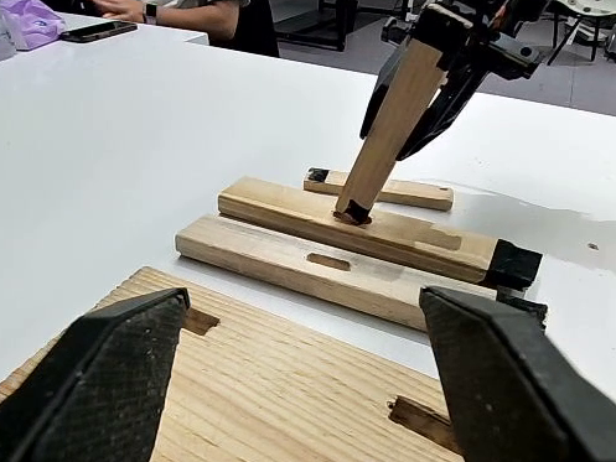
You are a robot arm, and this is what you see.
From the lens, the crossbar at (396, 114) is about nine inches away.
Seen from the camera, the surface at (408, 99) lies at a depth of nine inches.
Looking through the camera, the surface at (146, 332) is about three inches away.
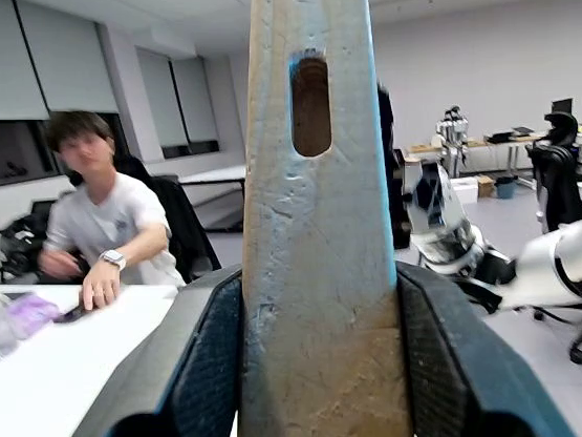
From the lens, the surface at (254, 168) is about four inches away.
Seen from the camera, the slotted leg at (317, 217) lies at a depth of three inches.
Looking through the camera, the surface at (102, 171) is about forty-two inches away.
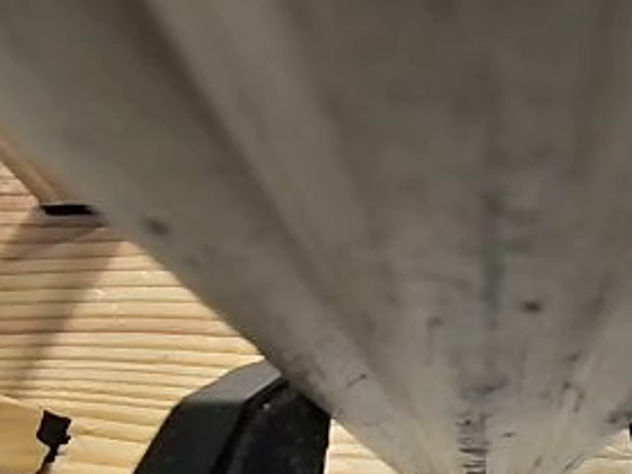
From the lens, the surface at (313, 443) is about three inches away.
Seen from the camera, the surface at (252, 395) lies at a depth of three inches.
